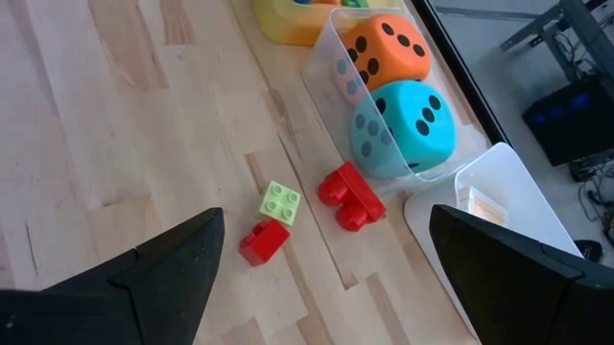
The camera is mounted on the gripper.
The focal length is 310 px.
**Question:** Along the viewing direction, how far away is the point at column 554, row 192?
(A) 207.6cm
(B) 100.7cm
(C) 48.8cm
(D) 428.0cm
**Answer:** (A) 207.6cm

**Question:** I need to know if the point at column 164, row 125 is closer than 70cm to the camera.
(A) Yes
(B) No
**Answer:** (A) Yes

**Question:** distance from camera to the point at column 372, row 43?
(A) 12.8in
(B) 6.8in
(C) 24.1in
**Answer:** (A) 12.8in

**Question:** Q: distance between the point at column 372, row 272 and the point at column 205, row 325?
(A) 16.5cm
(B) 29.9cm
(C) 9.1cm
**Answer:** (A) 16.5cm

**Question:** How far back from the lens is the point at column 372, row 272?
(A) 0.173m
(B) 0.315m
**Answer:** (B) 0.315m

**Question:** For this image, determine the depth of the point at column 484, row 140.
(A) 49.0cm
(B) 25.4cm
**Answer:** (A) 49.0cm

